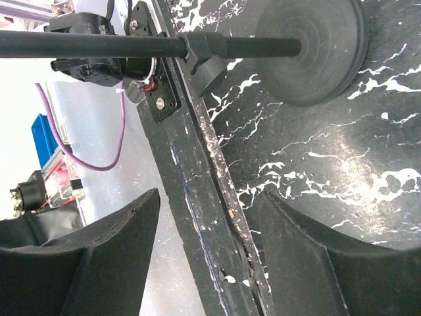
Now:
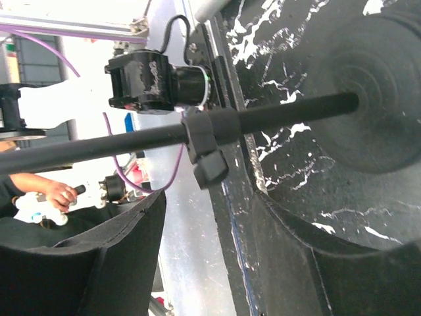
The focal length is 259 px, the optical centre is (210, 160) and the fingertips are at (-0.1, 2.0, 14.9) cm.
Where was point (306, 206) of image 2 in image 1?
[258, 150]
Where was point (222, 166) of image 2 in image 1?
[222, 67]
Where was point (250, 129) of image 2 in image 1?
[231, 53]
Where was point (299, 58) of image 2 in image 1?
[244, 23]
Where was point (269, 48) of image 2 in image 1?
[215, 18]
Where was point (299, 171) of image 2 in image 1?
[250, 121]
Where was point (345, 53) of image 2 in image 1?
[288, 8]
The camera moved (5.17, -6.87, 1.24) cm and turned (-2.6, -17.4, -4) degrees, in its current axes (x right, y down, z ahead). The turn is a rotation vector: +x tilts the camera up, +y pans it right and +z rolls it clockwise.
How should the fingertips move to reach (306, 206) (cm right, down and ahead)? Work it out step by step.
Same point in image 1: (258, 150)
Lens distortion: small
Corrected for the turn = (258, 150) rotated by (2.6, 17.4, 4) degrees = (348, 143)
Parallax in y = 143 - 206 = -63 px
Pixels from centre = 143 - 160 = -17 px
Depth = (focal length * move down - pixels from centre * move ahead) / parallax = (259 * (-6.87) - (-17) * 1.24) / (-63) = (-1779.33 - (-21.08)) / (-63) = -1758.25 / (-63) = 27.9 cm
Right of the camera = (x - centre x) * depth / focal length = (306 - 210) * 27.9 / 259 = 10.3 cm
Down from the camera = (y - centre y) * depth / focal length = (206 - 160) * 27.9 / 259 = 5.0 cm
From the fingertips = (right, down, depth) - fingertips = (10.3, 5.0, 27.9) - (-0.1, 2.0, 14.9) = (10.4, 3.0, 13.0) cm
Is that point where the fingertips would close? no
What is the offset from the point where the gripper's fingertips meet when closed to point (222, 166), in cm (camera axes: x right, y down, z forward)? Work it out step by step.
Same point in image 1: (222, 67)
Lens distortion: small
Corrected for the turn = (222, 67) rotated by (2.6, 17.4, 4) degrees = (313, 51)
Parallax in y = 51 - 166 = -115 px
Pixels from centre = 51 - 160 = -109 px
Depth = (focal length * move down - pixels from centre * move ahead) / parallax = (259 * (-6.87) - (-109) * 1.24) / (-115) = (-1779.33 - (-135.16)) / (-115) = -1644.17 / (-115) = 14.3 cm
Right of the camera = (x - centre x) * depth / focal length = (222 - 210) * 14.3 / 259 = 0.7 cm
Down from the camera = (y - centre y) * depth / focal length = (166 - 160) * 14.3 / 259 = 0.3 cm
From the fingertips = (right, down, depth) - fingertips = (0.7, 0.3, 14.3) - (-0.1, 2.0, 14.9) = (0.8, -1.7, -0.6) cm
Is that point where the fingertips would close? maybe
